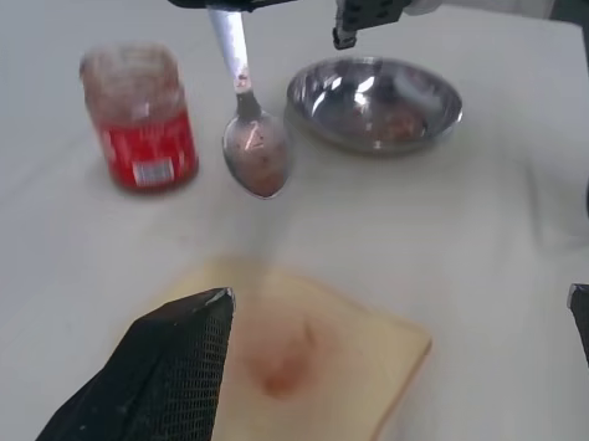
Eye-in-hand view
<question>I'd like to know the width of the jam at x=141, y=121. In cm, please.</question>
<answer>Something like 5.5 cm.</answer>
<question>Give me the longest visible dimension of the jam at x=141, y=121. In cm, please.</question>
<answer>8.9 cm, roughly.</answer>
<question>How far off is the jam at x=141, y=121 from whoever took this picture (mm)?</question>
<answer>Around 291 mm.</answer>
